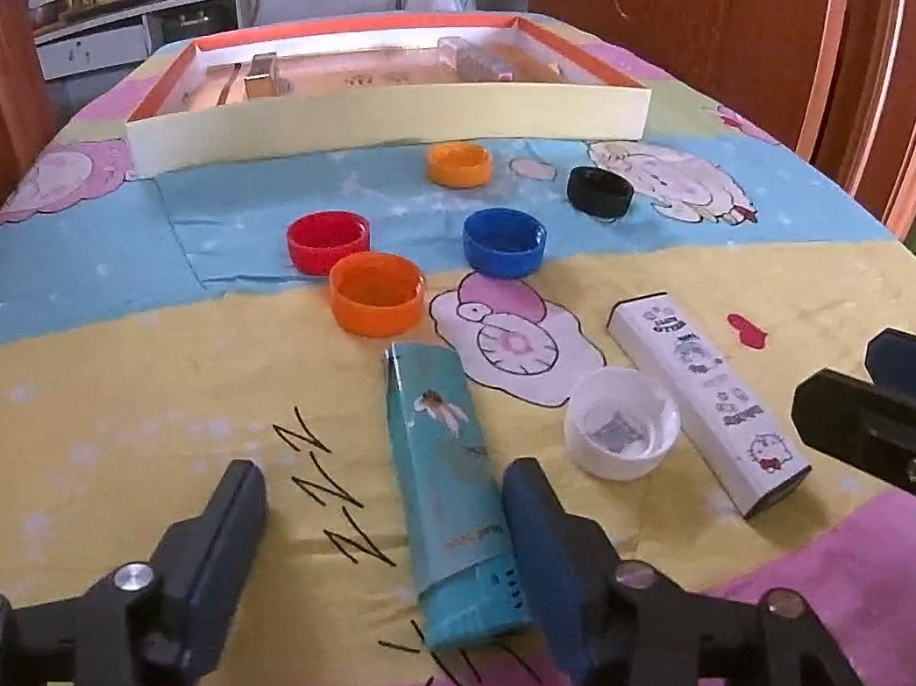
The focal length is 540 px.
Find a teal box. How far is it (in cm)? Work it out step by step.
Position in the image: (450, 501)
Opposite edges: (403, 501), (495, 479)
Span in pixels = √((495 - 403)² + (501 - 479)²) = 95 px
Physical span ≈ 2.1 cm
Depth = focal length × physical span / span in pixels = 540 × 2.1 / 95 = 11.9 cm
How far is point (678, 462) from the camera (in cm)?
12.7
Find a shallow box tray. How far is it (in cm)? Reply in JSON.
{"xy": [391, 123], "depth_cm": 26.6}
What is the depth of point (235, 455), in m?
0.13
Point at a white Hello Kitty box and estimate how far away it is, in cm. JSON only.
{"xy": [706, 390], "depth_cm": 13.1}
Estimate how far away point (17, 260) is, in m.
0.21
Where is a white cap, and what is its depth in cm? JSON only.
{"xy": [621, 423], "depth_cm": 13.6}
